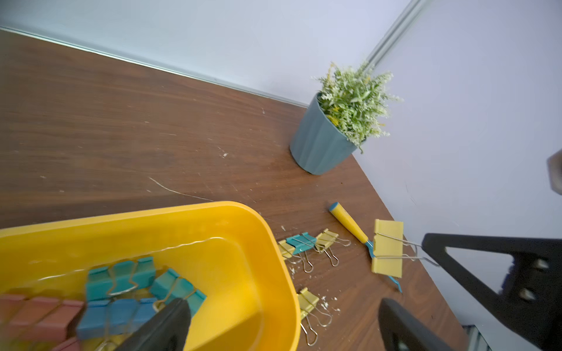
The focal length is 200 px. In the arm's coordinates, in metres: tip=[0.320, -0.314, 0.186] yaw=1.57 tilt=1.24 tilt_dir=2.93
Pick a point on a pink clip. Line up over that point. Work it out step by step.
Pink clip: pixel (51, 329)
Going straight down, the gripper lands at: (198, 339)
Gap right in the picture ≈ -0.114 m
Gap up in the picture ≈ 0.000 m
Picture right, in the arm's axes = (cos(yaw), sin(yaw)) = (cos(1.57), sin(1.57)) = (0.001, 1.000)
Picture up, in the arm's axes = (-sin(yaw), cos(yaw)) = (-1.000, 0.001)
Move = gap right * picture right + gap up * picture up = -0.114 * (0.001, 1.000) + 0.000 * (-1.000, 0.001) = (0.000, -0.114) m
New position = tip + move = (0.320, -0.314) + (0.000, -0.114) = (0.320, -0.428) m
Distance to move = sqrt(0.000^2 + (-0.114)^2) = 0.114 m
Already lined up (within 0.02 m)? 0.114 >= 0.02, so no
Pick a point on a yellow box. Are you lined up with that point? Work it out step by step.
Yellow box: pixel (213, 240)
Going straight down, the gripper lands at: (198, 339)
Gap right in the picture ≈ -0.007 m (measured in the arm's xy plane; from this camera angle, the point appears right of the landing spot)
Gap up in the picture ≈ 0.101 m
Picture right, in the arm's axes = (cos(yaw), sin(yaw)) = (cos(1.57), sin(1.57)) = (0.001, 1.000)
Picture up, in the arm's axes = (-sin(yaw), cos(yaw)) = (-1.000, 0.001)
Move = gap right * picture right + gap up * picture up = -0.007 * (0.001, 1.000) + 0.101 * (-1.000, 0.001) = (-0.101, -0.007) m
New position = tip + move = (0.320, -0.314) + (-0.101, -0.007) = (0.219, -0.321) m
Distance to move = sqrt((-0.101)^2 + (-0.007)^2) = 0.101 m
Lined up (within 0.02 m)? 0.101 >= 0.02, so no
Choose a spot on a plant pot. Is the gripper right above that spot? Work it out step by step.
Plant pot: pixel (320, 146)
Going straight down, the gripper lands at: (198, 339)
Gap right in the picture ≈ 0.137 m
Gap up in the picture ≈ 0.289 m
Picture right, in the arm's axes = (cos(yaw), sin(yaw)) = (cos(1.57), sin(1.57)) = (0.001, 1.000)
Picture up, in the arm's axes = (-sin(yaw), cos(yaw)) = (-1.000, 0.001)
Move = gap right * picture right + gap up * picture up = 0.137 * (0.001, 1.000) + 0.289 * (-1.000, 0.001) = (-0.289, 0.137) m
New position = tip + move = (0.320, -0.314) + (-0.289, 0.137) = (0.031, -0.177) m
Distance to move = sqrt((-0.289)^2 + 0.137^2) = 0.320 m
Lined up (within 0.02 m)? 0.320 >= 0.02, so no
